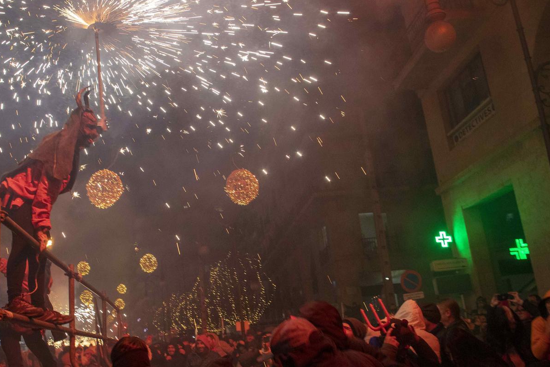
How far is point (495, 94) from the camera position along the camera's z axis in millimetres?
14668

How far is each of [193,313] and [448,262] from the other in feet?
106

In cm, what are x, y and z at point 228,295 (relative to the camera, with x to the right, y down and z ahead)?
(-434, 1026, 4464)

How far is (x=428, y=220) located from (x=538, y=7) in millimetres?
14683

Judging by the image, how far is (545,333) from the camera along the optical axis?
208 inches

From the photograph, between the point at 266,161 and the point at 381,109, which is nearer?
the point at 381,109

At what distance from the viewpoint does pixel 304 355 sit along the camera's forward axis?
248 cm

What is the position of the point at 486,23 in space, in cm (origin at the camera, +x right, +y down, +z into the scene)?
(592, -450, 1528)

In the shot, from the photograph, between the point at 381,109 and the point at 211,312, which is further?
the point at 211,312

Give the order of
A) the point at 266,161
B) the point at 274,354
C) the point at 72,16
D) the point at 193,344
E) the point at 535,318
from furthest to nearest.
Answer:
1. the point at 266,161
2. the point at 193,344
3. the point at 72,16
4. the point at 535,318
5. the point at 274,354

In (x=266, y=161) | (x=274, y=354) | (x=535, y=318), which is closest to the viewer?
(x=274, y=354)

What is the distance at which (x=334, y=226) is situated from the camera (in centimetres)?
2759

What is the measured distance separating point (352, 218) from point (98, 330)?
22.0 meters

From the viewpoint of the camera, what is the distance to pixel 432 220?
2656 centimetres

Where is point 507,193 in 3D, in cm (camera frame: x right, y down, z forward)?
(695, 36, 1609)

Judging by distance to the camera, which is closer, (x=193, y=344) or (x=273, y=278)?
(x=193, y=344)

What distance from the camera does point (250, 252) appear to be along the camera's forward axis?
52.4 meters

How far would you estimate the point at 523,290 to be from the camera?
18436mm

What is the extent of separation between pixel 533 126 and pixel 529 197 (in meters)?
1.75

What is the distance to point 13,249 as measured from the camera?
13.7 ft

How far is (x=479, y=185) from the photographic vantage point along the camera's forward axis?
620 inches

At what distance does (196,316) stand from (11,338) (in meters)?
41.2

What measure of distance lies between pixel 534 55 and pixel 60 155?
1217cm
